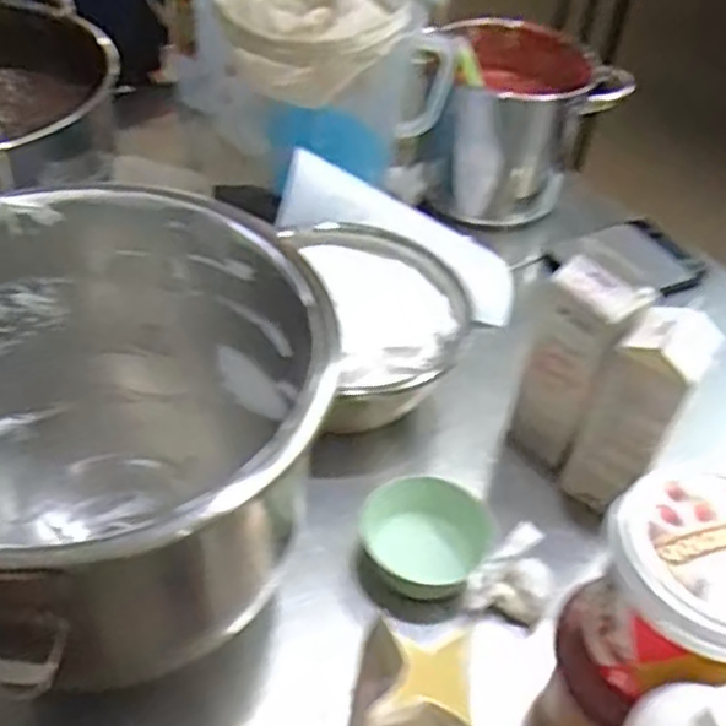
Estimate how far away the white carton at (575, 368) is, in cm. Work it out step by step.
Opposite edges: (611, 272), (514, 443)
Actual size ≈ 19.0 cm
Size in the image = √((611 − 514)² + (443 − 272)²) = 197 px
Focal length ≈ 830 px
Depth = focal length × actual size / size in the image = 830 × 19.0 / 197 = 80.1 cm
